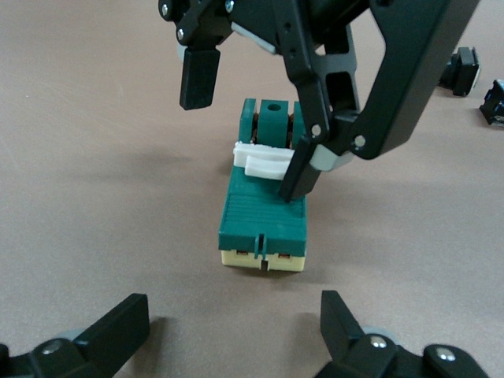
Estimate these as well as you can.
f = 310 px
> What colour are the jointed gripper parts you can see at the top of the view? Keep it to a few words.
Mostly black
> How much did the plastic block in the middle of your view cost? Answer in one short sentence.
I can't tell its price from the photo.
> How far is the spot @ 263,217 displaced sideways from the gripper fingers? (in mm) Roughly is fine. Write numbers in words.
Fifteen millimetres to the right.
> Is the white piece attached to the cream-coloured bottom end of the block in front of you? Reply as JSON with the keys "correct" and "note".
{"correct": false, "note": "The white piece sits across the upper part of the block, not at its cream-coloured bottom end."}
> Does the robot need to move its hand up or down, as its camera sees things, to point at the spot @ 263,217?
Up.
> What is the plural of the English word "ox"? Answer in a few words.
Oxen
